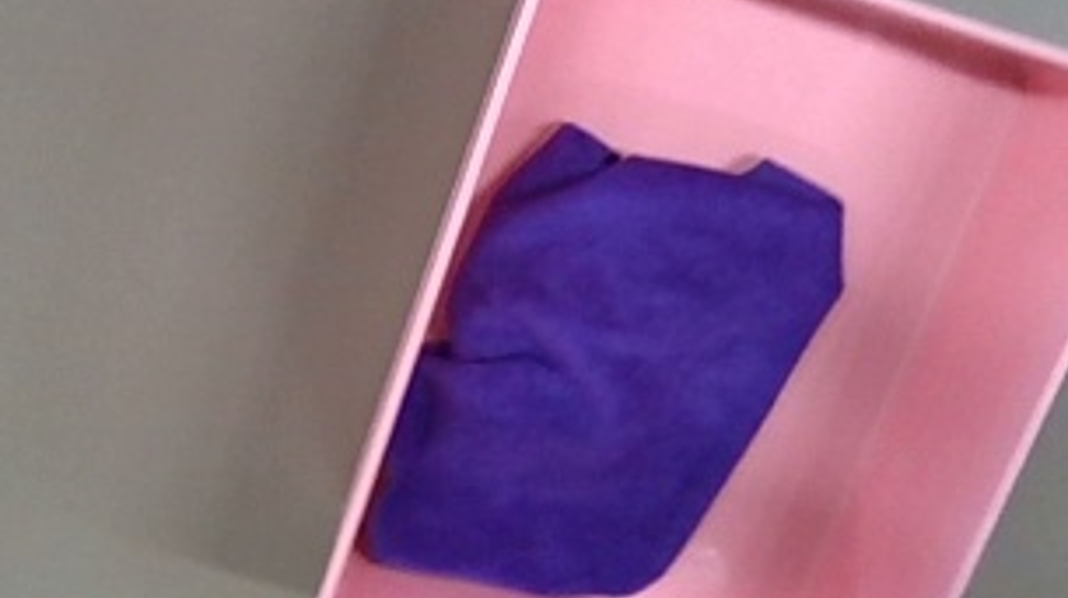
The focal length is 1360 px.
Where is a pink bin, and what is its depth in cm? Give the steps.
Location: (992, 159)
Edge pixels: (428, 269), (1019, 466)
Size in the image = √((1019 − 428)² + (466 − 269)²) = 623 px
Actual size ≈ 25.4 cm
Distance = focal length × actual size ÷ size in the image = 1360 × 25.4 ÷ 623 = 55.4 cm
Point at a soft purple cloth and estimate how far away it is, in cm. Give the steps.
Location: (635, 309)
Edge pixels: (497, 583), (704, 170)
Size in the image = √((704 − 497)² + (583 − 170)²) = 462 px
Actual size ≈ 21.9 cm
Distance = focal length × actual size ÷ size in the image = 1360 × 21.9 ÷ 462 = 64.5 cm
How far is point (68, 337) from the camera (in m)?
0.62
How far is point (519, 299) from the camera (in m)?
0.59
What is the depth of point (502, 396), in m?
0.61
